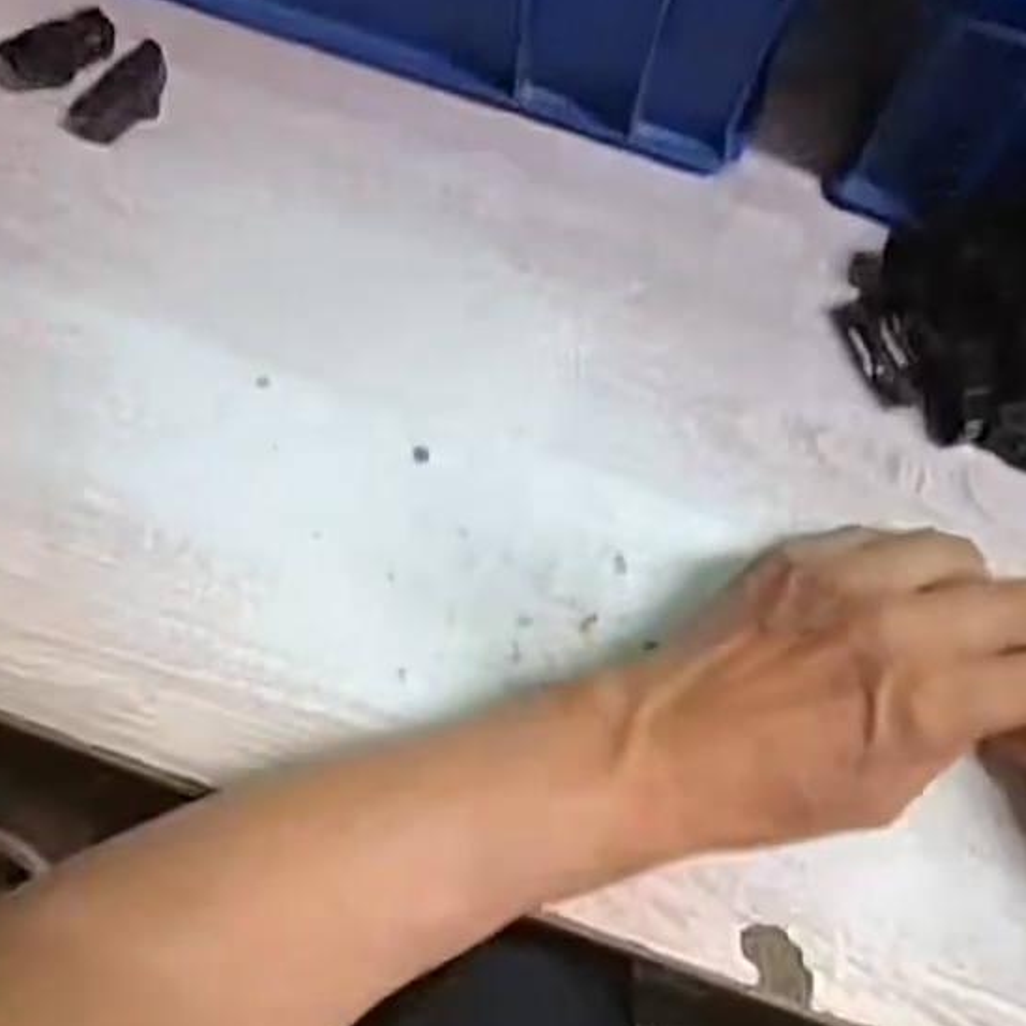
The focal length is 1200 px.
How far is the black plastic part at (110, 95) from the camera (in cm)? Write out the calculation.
Edge pixels: (68, 133), (160, 45)
True span ≈ 5.1 cm
Span in the image = √((160 − 68)² + (133 − 45)²) = 127 px
Distance from the camera = focal length × true span / span in the image = 1200 × 5.1 / 127 = 48.2 cm
